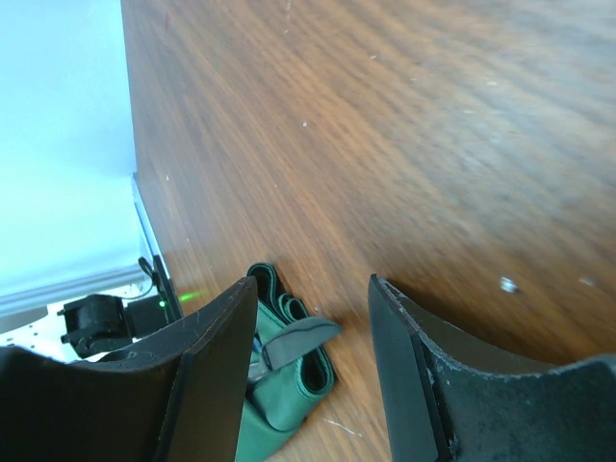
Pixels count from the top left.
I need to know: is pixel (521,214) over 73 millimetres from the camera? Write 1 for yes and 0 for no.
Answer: 1
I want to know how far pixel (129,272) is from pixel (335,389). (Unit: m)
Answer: 0.841 metres
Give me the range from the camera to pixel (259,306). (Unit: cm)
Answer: 21.7 centimetres
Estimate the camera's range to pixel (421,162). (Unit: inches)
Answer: 4.7 inches
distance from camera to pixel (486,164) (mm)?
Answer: 100 millimetres
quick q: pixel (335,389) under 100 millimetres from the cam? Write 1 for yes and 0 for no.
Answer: 0
